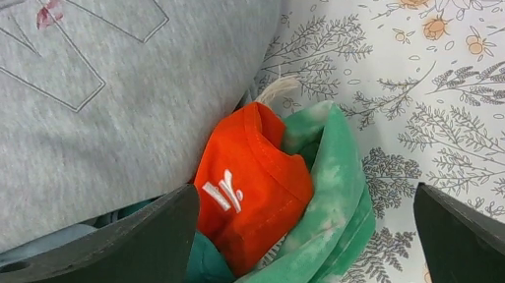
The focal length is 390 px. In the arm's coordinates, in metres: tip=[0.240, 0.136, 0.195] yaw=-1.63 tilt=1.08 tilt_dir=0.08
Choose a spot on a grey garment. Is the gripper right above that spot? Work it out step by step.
Grey garment: at (116, 90)
Where the gripper would land: (347, 206)
Error right in the image ~ -0.133 m
Error up in the image ~ 0.071 m
Image right, in the arm's axes = (cos(yaw), sin(yaw)) = (cos(-1.63), sin(-1.63)) = (-0.059, -0.998)
Image up, in the arm's axes = (-sin(yaw), cos(yaw)) = (0.998, -0.059)
Move = error right * image right + error up * image up = -0.133 * (-0.059, -0.998) + 0.071 * (0.998, -0.059) = (0.079, 0.129) m
Target = tip + move = (0.240, 0.136) + (0.079, 0.129) = (0.319, 0.265) m
Length of the move = sqrt(0.079**2 + 0.129**2) = 0.151 m
Lined up (within 0.02 m)? 0.151 >= 0.02, so no
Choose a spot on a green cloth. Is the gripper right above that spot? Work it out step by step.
Green cloth: at (333, 233)
Where the gripper would land: (347, 206)
Error right in the image ~ -0.008 m
Error up in the image ~ -0.018 m
Image right, in the arm's axes = (cos(yaw), sin(yaw)) = (cos(-1.63), sin(-1.63)) = (-0.059, -0.998)
Image up, in the arm's axes = (-sin(yaw), cos(yaw)) = (0.998, -0.059)
Move = error right * image right + error up * image up = -0.008 * (-0.059, -0.998) + (-0.018) * (0.998, -0.059) = (-0.017, 0.009) m
Target = tip + move = (0.240, 0.136) + (-0.017, 0.009) = (0.223, 0.145) m
Length of the move = sqrt((-0.017)**2 + 0.009**2) = 0.019 m
Lined up (within 0.02 m)? 0.019 < 0.02, so yes
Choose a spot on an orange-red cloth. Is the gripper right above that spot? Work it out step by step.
Orange-red cloth: at (256, 189)
Where the gripper would land: (347, 206)
Error right in the image ~ -0.053 m
Error up in the image ~ 0.010 m
Image right, in the arm's axes = (cos(yaw), sin(yaw)) = (cos(-1.63), sin(-1.63)) = (-0.059, -0.998)
Image up, in the arm's axes = (-sin(yaw), cos(yaw)) = (0.998, -0.059)
Move = error right * image right + error up * image up = -0.053 * (-0.059, -0.998) + 0.010 * (0.998, -0.059) = (0.013, 0.052) m
Target = tip + move = (0.240, 0.136) + (0.013, 0.052) = (0.253, 0.188) m
Length of the move = sqrt(0.013**2 + 0.052**2) = 0.054 m
Lined up (within 0.02 m)? 0.054 >= 0.02, so no
